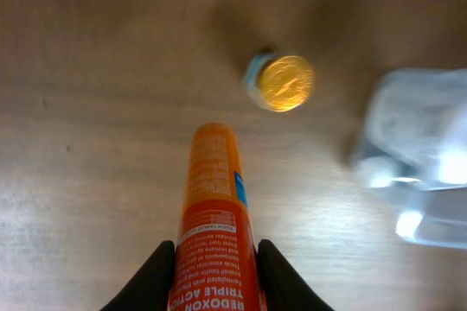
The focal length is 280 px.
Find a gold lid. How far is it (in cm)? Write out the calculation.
Location: (286, 76)
Edges: (275, 59), (298, 105)
Size in the image = sqrt((298 - 275)^2 + (105 - 59)^2) = 51 px
Physical size: about 3.8 cm
Distance = focal length * physical size / size in the image = 280 * 3.8 / 51 = 20.9 cm
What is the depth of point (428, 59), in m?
0.263
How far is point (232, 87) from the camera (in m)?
0.254
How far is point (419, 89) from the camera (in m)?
0.202
